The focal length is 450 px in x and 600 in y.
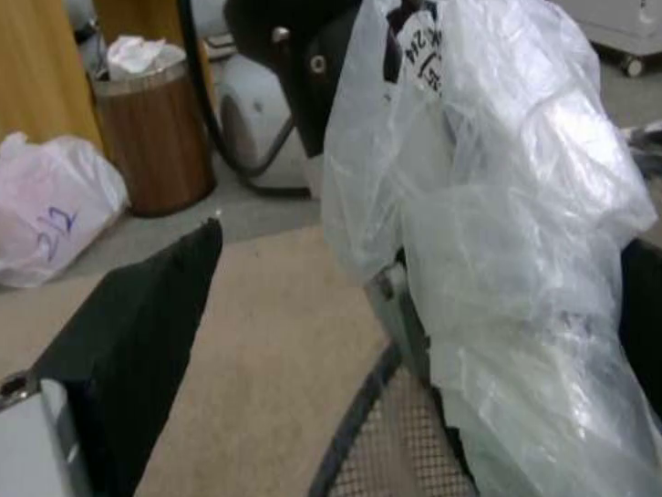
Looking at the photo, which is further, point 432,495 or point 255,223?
point 255,223

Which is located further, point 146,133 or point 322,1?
point 146,133

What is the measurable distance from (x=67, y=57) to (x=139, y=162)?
0.843 ft

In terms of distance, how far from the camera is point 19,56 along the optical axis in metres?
1.08

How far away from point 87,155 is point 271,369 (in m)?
0.69

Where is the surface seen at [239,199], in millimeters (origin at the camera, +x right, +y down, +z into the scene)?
(-218, -90, 1091)

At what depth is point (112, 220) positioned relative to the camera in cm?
107.2

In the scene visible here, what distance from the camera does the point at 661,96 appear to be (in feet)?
3.81

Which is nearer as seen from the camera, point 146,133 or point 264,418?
point 264,418

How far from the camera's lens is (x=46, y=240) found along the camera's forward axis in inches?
37.01

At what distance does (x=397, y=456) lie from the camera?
0.609ft

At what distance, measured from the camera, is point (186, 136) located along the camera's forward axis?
3.512ft

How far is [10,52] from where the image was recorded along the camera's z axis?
1075 millimetres

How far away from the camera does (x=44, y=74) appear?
1084 millimetres

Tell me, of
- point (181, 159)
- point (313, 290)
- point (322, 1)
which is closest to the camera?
point (322, 1)

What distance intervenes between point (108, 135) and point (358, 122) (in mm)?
1084

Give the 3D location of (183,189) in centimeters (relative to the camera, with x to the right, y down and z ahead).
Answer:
(-34.9, -10.7, 109.1)

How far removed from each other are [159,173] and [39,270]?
27.6 centimetres

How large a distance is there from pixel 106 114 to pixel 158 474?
0.71m

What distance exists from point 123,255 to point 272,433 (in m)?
0.56

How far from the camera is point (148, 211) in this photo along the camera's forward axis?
42.88 inches

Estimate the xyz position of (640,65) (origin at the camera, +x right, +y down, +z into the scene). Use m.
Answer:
(0.966, -0.430, 1.294)

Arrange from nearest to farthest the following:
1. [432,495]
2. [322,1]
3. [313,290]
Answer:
[322,1] < [432,495] < [313,290]
